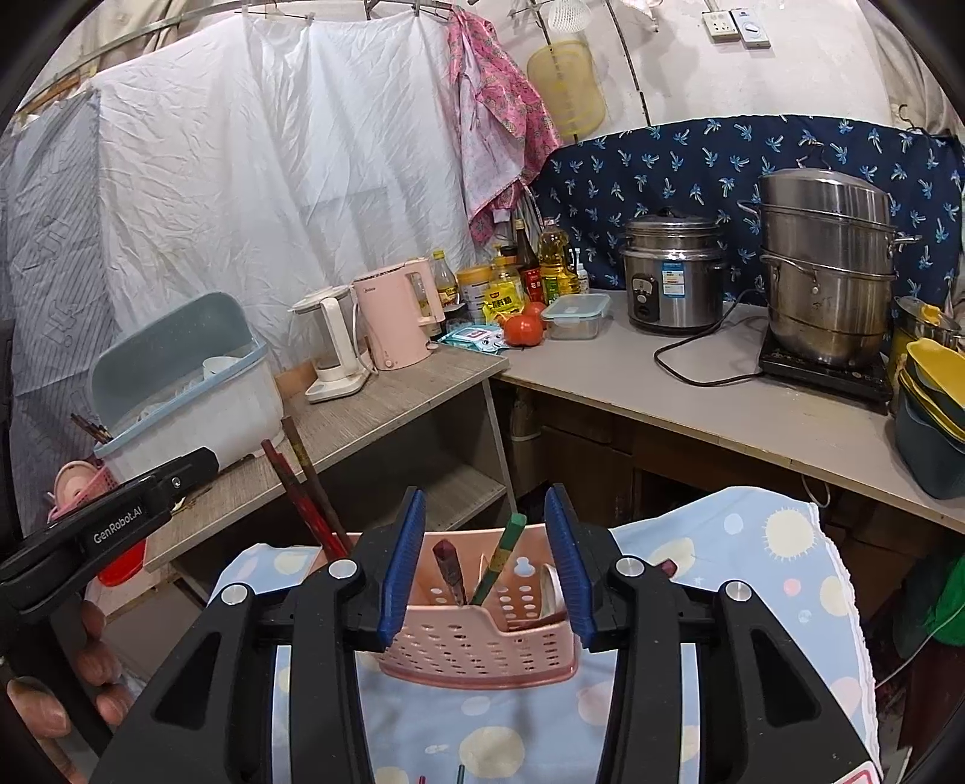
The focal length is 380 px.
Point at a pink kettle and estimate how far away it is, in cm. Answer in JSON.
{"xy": [383, 292], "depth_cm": 77.4}
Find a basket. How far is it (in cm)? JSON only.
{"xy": [447, 646], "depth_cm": 22.3}
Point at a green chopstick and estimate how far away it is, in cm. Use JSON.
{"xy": [511, 534], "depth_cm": 16.3}
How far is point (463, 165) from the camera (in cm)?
100.2
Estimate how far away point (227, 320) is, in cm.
62.3
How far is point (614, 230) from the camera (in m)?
1.05
